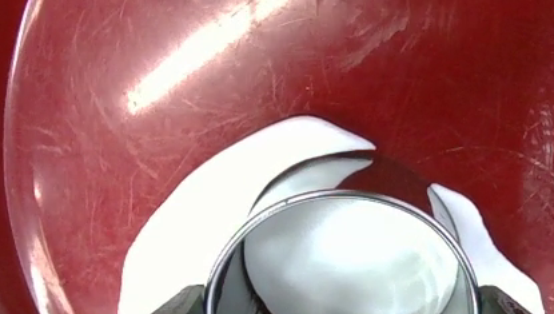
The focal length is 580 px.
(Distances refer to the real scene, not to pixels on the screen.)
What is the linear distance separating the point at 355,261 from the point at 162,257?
61mm

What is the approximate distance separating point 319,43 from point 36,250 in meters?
0.111

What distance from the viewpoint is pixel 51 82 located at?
17.3 cm

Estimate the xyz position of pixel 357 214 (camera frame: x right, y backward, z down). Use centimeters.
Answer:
(2.2, -15.7, 1.6)

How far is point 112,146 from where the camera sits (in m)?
0.176

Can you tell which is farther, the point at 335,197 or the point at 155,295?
the point at 155,295

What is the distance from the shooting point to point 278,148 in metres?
0.164

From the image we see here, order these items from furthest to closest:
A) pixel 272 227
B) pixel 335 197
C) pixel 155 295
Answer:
pixel 155 295 > pixel 272 227 > pixel 335 197

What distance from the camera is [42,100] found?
6.90 inches

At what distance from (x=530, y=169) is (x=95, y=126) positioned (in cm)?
12.4

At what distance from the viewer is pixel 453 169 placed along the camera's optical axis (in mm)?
158

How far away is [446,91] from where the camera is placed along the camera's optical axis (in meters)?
0.153

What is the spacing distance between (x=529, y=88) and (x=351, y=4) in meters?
0.052

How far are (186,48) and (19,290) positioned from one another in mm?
97

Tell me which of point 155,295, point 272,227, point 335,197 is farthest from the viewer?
point 155,295

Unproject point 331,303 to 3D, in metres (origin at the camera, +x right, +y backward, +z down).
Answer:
(0.016, -0.168, 0.044)

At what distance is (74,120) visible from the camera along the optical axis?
17.6 cm

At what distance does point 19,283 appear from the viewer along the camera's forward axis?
0.194 m

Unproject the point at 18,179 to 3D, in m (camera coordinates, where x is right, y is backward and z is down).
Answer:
(-0.076, -0.184, 0.007)

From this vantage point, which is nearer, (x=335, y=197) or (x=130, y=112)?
(x=335, y=197)

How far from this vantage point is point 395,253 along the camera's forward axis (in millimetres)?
158

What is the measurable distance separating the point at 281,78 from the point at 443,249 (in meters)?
0.065
